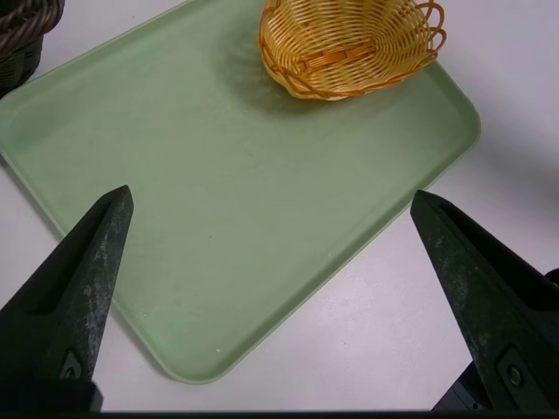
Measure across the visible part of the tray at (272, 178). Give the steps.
Real size ≈ 27.2 cm
Edges: (149, 21), (341, 267)
Size in the image = sqrt((341 - 149)^2 + (267 - 21)^2) = 312 px
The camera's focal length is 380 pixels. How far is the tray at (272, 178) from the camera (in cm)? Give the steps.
Depth = focal length * real size / size in the image = 380 * 27.2 / 312 = 33.1 cm
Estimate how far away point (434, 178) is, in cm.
35.7
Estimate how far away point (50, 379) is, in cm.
6.5
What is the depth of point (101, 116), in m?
0.308
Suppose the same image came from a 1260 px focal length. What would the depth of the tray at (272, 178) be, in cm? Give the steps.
Depth = focal length * real size / size in the image = 1260 * 27.2 / 312 = 109.8 cm
